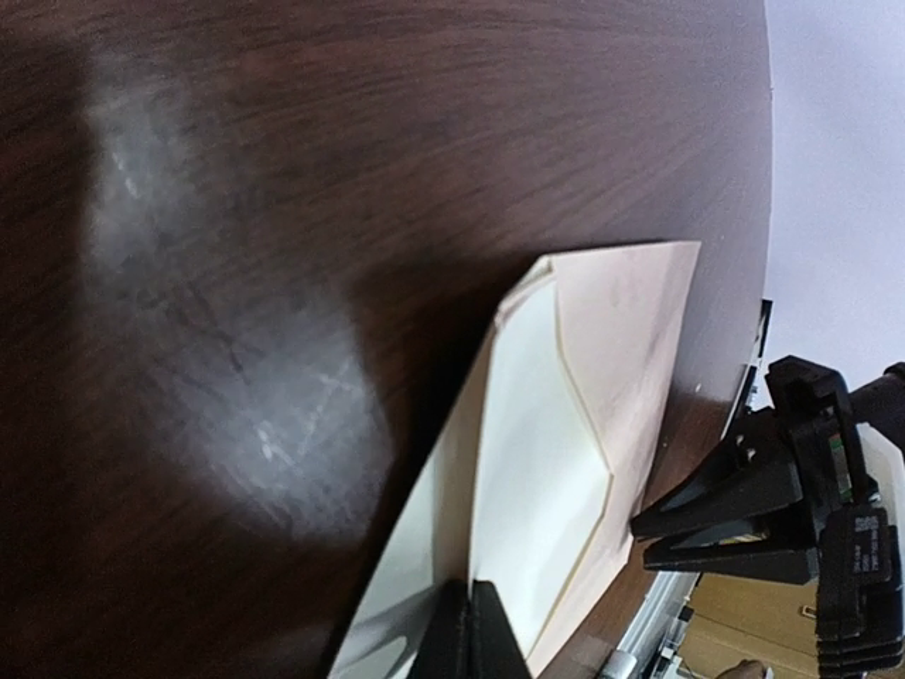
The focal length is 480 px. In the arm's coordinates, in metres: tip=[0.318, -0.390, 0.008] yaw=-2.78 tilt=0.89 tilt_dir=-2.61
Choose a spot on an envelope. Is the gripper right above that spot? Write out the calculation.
Envelope: pixel (526, 495)
Going straight down, the gripper lands at: (456, 593)
Gap right in the picture ≈ 0.023 m
Gap up in the picture ≈ 0.015 m
Picture right, in the arm's axes = (cos(yaw), sin(yaw)) = (cos(-2.78), sin(-2.78)) = (-0.935, -0.354)
Picture up, in the arm's axes = (-sin(yaw), cos(yaw)) = (0.354, -0.935)
Move = gap right × picture right + gap up × picture up = 0.023 × (-0.935, -0.354) + 0.015 × (0.354, -0.935) = (-0.016, -0.022) m
New position = tip + move = (0.318, -0.390) + (-0.016, -0.022) = (0.302, -0.412) m
Distance to move = √((-0.016)² + (-0.022)²) = 0.027 m
Lined up (within 0.02 m)? 0.027 ≥ 0.02, so no
